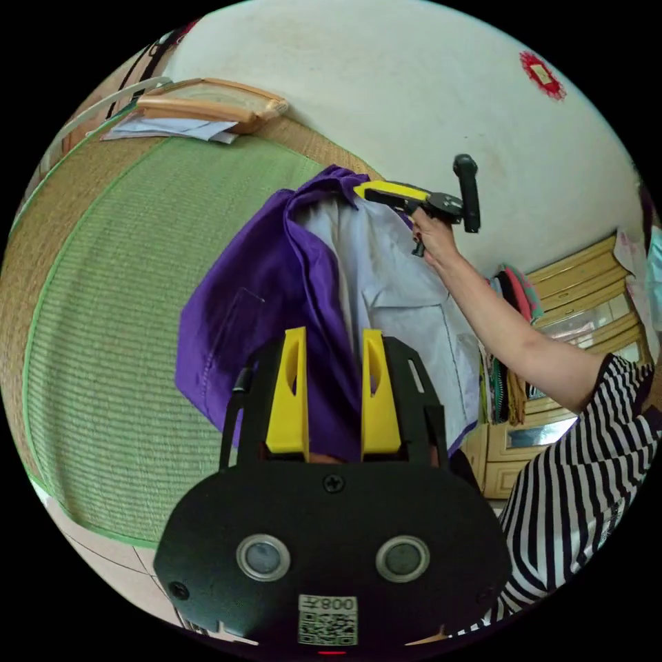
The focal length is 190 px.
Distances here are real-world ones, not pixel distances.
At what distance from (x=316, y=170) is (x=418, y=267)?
0.347 metres

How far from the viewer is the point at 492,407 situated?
656mm

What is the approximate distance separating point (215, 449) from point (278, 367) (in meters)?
0.124

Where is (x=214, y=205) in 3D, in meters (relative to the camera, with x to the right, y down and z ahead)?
(-0.158, -0.174, 0.192)

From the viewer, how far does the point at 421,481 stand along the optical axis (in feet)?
0.149

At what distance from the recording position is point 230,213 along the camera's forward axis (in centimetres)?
20.8

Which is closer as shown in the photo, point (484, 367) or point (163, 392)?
point (163, 392)

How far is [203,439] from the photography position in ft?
0.438

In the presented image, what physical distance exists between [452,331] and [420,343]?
0.718 feet

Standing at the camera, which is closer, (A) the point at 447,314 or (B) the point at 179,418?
(B) the point at 179,418

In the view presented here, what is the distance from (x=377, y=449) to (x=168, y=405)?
169mm

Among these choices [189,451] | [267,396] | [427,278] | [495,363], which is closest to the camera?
[267,396]

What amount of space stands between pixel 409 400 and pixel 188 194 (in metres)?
0.321

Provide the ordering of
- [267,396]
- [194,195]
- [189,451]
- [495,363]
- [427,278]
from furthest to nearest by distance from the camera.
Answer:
[495,363]
[427,278]
[194,195]
[189,451]
[267,396]

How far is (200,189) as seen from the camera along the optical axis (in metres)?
0.178

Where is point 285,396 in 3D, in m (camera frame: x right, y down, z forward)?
(-0.021, 0.025, 0.079)

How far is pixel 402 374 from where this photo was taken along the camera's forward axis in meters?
0.089

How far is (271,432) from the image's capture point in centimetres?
6.6

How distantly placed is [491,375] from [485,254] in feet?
2.733

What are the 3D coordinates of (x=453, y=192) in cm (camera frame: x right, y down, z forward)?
(53.4, -65.2, 63.3)

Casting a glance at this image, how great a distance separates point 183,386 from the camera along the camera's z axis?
0.133 metres

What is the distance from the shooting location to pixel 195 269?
16.6 cm

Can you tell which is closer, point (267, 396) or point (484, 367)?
point (267, 396)
